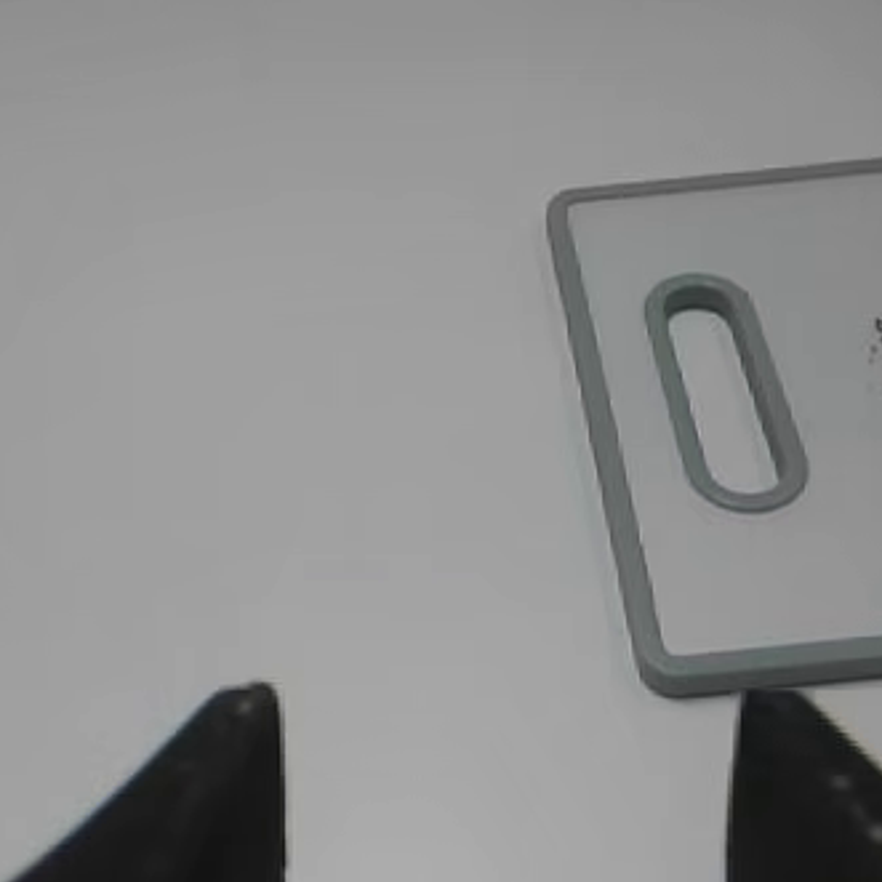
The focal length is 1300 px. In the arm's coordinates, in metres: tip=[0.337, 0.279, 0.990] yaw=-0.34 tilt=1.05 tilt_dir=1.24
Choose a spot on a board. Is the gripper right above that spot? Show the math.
Board: at (614, 409)
Spot straight below the gripper: below the image
Gap right in the image ≈ 0.039 m
Gap up in the image ≈ 0.240 m
Image right, in the arm's axes = (cos(yaw), sin(yaw)) = (cos(-0.34), sin(-0.34)) = (0.943, -0.333)
Image up, in the arm's axes = (-sin(yaw), cos(yaw)) = (0.333, 0.943)
Move = gap right * image right + gap up * image up = 0.039 * (0.943, -0.333) + 0.240 * (0.333, 0.943) = (0.117, 0.213) m
Goal = tip + move = (0.337, 0.279) + (0.117, 0.213) = (0.454, 0.492) m
Length of the move = sqrt(0.117^2 + 0.213^2) = 0.243 m
Lined up (within 0.02 m)? 0.243 >= 0.02, so no
